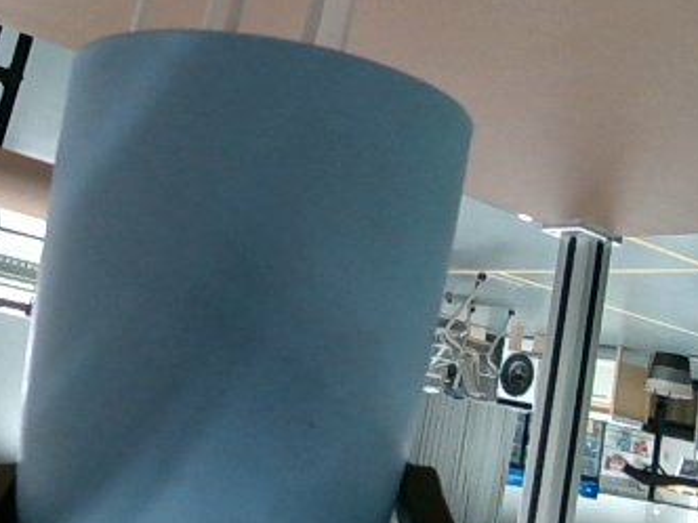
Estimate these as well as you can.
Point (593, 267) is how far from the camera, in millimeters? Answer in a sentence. The depth is 878 mm.
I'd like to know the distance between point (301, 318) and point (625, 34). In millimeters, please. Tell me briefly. Close to 349 mm.
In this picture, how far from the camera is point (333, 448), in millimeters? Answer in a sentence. Point (333, 448) sits about 124 mm away.
